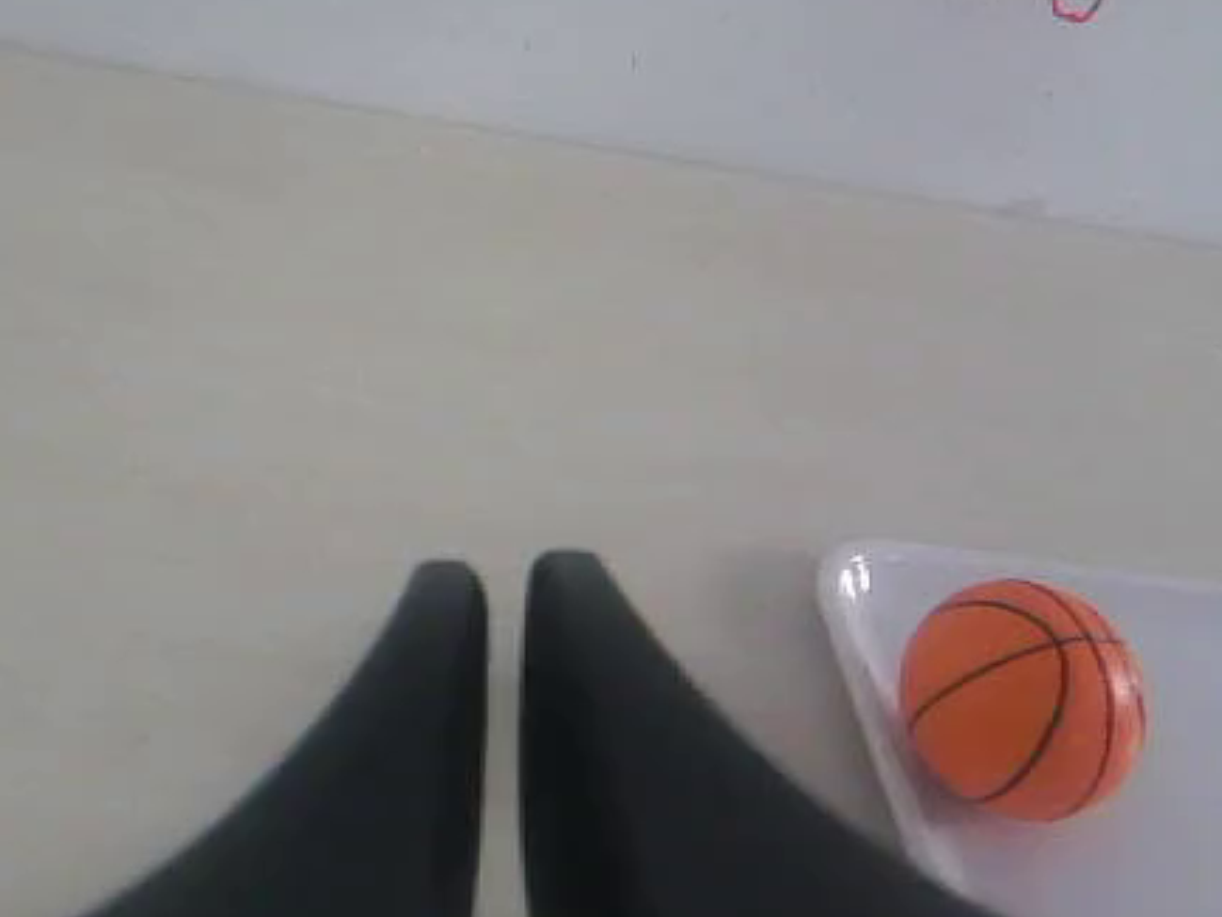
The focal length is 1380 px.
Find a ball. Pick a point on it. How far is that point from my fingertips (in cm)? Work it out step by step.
Where the fingertips would meet: at (525, 719), depth ~ 12.0 cm
Ball: at (1020, 698), depth ~ 34.7 cm
Ahead = object depth - fingertip depth = 34.7 - 12.0 = 22.7 cm
Right of the fingertips ~ 12.6 cm
Down from the fingertips ~ 5.5 cm
Total distance = sqrt(ahead**2 + right**2 + down**2) = sqrt(22.7**2 + 12.6**2 + 5.5**2) = 26.5 cm
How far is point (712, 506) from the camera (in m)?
0.463
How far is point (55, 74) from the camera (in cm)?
65.8
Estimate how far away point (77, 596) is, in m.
0.375
